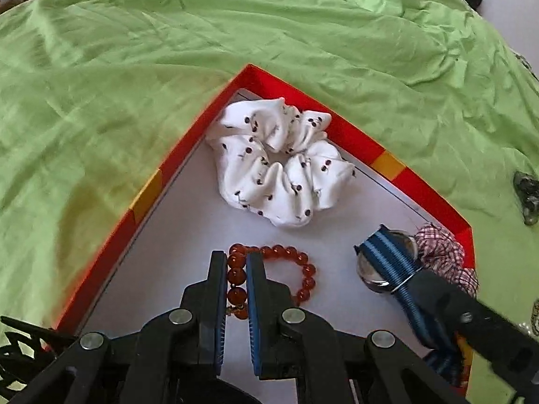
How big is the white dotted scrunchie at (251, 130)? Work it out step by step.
Real size ≈ 7.5 cm
Edges: (266, 99), (298, 226)
Apparent size = √((298 - 266)² + (226 - 99)²) = 131 px
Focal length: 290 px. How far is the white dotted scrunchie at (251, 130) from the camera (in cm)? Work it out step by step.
Distance from the camera = focal length · real size / apparent size = 290 · 7.5 / 131 = 16.6 cm
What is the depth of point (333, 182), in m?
0.161
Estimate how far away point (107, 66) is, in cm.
19.0
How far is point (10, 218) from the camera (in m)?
0.122
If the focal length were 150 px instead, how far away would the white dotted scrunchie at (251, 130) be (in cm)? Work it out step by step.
Distance from the camera = focal length · real size / apparent size = 150 · 7.5 / 131 = 8.6 cm
